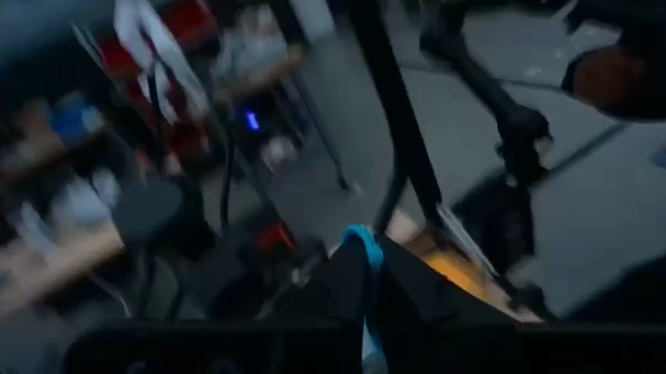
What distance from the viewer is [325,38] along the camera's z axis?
140.52 inches

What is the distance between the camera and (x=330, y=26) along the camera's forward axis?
11.630ft

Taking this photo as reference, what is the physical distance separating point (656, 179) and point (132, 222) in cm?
201.7

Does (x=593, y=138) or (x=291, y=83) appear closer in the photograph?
(x=593, y=138)

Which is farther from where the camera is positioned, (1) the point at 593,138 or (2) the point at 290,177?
(2) the point at 290,177

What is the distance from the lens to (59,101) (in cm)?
268.5

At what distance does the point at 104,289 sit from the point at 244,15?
71.66 inches

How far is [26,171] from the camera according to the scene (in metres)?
2.547

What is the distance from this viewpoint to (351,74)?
11.600 feet

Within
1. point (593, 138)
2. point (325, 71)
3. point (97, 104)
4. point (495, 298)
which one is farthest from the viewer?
point (325, 71)

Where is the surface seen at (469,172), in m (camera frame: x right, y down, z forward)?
(0.738, -0.077, 1.908)

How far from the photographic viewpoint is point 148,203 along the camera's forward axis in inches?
11.79

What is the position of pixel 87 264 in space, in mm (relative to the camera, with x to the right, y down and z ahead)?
(-1104, 351, 1603)

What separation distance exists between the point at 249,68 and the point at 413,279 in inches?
87.75

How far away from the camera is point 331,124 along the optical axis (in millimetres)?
2872

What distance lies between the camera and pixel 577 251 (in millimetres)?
1411

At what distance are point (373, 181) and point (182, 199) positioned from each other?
74.10 inches

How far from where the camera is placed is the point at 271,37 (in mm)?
2086

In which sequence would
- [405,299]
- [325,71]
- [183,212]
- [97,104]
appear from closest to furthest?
1. [405,299]
2. [183,212]
3. [97,104]
4. [325,71]

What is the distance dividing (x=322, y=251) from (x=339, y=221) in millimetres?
1628

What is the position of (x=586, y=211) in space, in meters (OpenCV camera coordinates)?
(1.128, 0.108, 1.538)

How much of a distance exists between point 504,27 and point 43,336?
4.478 metres
